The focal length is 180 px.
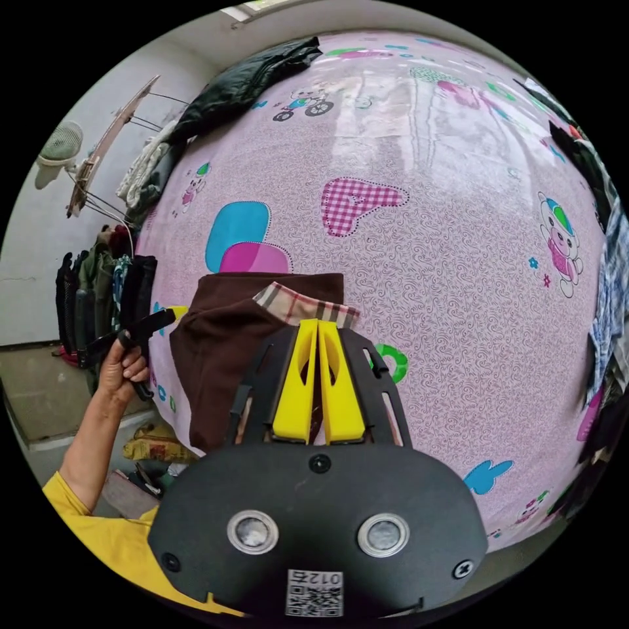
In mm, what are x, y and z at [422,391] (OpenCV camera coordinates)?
(121, 80, 182)

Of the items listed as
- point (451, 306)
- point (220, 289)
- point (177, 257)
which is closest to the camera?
point (451, 306)

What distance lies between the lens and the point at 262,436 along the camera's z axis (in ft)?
0.185

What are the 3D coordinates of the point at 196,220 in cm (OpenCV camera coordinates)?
(-27.6, -23.1, 33.1)

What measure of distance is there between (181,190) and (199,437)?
2.147 feet

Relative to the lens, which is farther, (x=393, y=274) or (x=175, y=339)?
(x=175, y=339)

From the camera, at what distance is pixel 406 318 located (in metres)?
0.186

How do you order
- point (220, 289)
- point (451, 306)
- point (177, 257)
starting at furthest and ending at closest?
point (177, 257)
point (220, 289)
point (451, 306)

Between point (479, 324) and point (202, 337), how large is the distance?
39.1 cm

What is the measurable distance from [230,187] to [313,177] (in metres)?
0.189

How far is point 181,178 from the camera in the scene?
0.388 meters

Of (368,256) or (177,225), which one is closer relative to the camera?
(368,256)

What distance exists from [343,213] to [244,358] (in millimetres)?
238

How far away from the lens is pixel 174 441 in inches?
53.09

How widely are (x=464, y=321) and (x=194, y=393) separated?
43.0 cm

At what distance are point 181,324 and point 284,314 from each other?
8.61 inches

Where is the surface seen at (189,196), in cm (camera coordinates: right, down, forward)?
(-34.2, -33.3, 35.5)

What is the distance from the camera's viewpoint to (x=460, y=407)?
163 millimetres

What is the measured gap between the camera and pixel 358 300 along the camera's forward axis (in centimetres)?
20.4

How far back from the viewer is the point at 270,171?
10.13 inches

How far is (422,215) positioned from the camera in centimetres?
17.6

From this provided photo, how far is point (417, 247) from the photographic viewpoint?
0.181 metres
